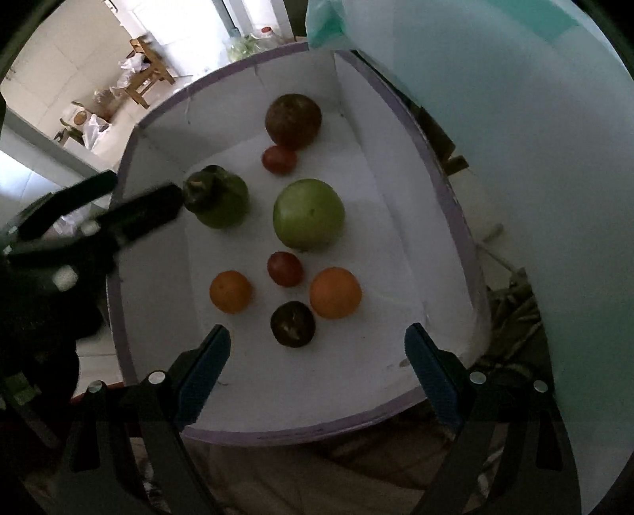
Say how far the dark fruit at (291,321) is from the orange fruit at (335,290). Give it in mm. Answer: 48
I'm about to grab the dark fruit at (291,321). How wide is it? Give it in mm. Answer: 40
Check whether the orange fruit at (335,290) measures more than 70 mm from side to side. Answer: no
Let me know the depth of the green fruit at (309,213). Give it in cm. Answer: 19.5
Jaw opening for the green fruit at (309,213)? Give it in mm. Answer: 63
